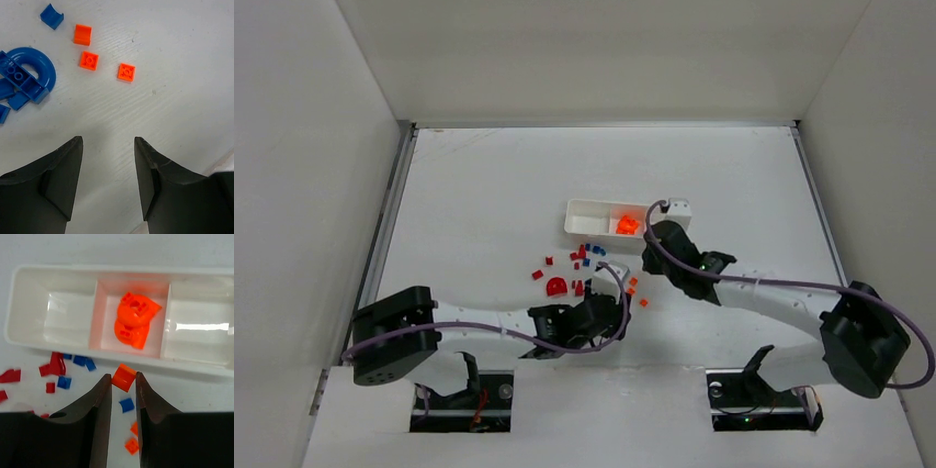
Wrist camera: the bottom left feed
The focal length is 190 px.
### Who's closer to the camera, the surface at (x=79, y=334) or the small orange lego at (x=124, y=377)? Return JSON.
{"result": "small orange lego at (x=124, y=377)"}

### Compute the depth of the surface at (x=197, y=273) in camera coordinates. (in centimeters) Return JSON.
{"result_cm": 17.7}

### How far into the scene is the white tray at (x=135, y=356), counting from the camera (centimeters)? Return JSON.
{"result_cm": 19.0}

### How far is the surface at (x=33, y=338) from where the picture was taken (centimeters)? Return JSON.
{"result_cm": 27.9}

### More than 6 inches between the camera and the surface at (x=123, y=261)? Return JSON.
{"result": true}

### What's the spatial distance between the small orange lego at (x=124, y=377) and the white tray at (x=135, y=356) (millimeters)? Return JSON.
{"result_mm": 50}

